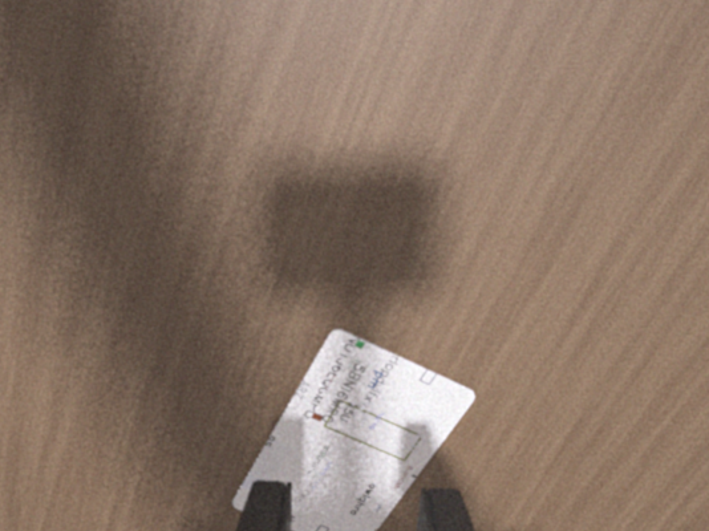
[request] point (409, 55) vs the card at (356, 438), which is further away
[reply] card at (356, 438)
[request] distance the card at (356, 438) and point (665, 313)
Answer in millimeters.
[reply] 108
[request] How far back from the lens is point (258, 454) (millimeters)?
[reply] 200
